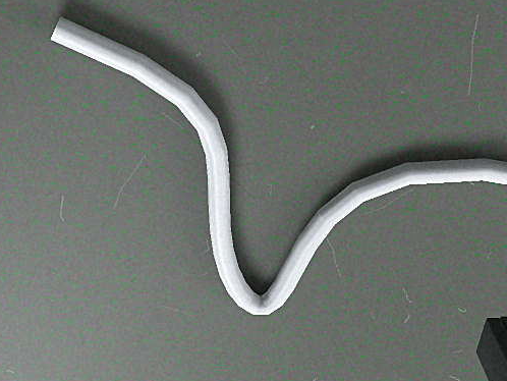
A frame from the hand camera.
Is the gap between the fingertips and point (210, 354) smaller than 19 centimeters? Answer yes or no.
Yes

